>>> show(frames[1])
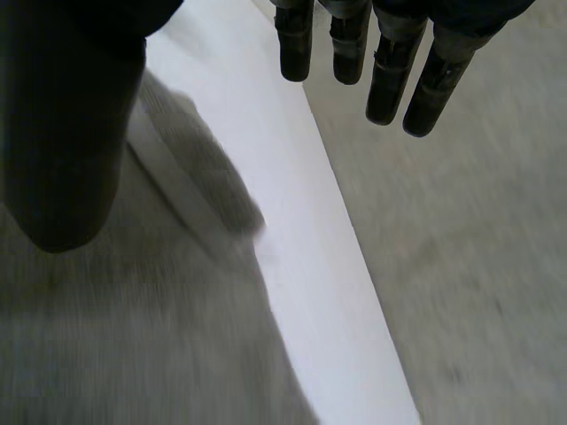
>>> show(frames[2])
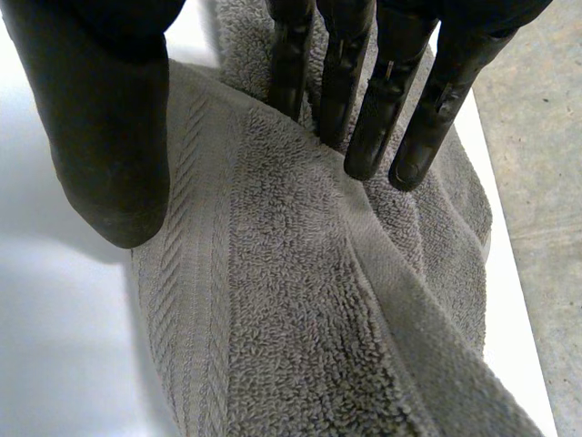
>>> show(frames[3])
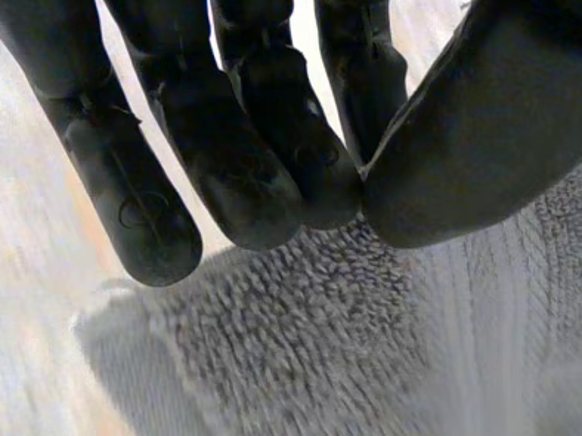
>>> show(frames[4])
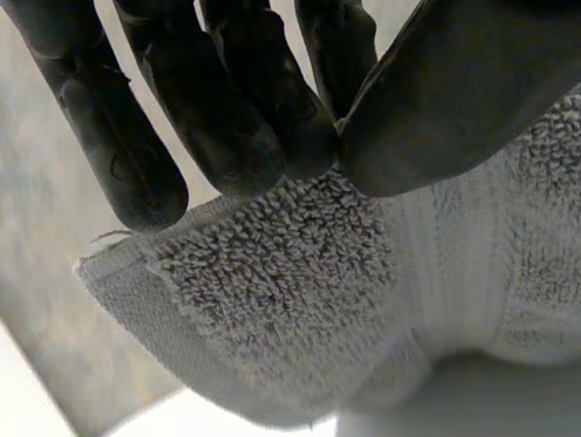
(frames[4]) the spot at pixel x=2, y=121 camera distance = 23.1 inches.
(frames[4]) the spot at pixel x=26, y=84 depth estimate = 23.0 inches.
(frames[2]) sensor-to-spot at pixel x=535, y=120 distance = 22.9 inches.
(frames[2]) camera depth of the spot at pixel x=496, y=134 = 24.4 inches.
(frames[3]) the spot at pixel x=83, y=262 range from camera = 20.6 inches.
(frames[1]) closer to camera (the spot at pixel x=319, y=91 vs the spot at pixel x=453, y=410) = The spot at pixel x=453, y=410.
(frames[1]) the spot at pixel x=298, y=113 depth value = 26.1 inches.
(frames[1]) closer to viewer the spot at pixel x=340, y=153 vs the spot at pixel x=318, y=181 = The spot at pixel x=318, y=181.
